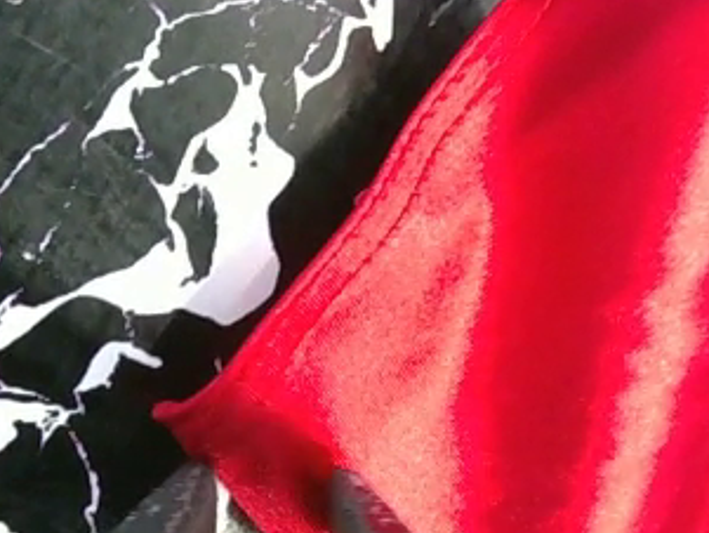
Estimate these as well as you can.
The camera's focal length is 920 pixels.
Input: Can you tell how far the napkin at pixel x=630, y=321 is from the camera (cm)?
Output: 17.3 cm
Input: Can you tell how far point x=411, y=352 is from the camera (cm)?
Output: 16.7 cm
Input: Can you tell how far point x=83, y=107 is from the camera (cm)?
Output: 13.2 cm
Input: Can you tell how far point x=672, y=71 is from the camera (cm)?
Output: 16.7 cm
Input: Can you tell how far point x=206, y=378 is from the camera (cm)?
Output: 14.8 cm
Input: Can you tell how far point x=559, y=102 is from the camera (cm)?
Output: 17.0 cm
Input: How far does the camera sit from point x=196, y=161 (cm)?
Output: 14.3 cm
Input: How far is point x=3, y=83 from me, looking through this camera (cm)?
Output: 12.5 cm
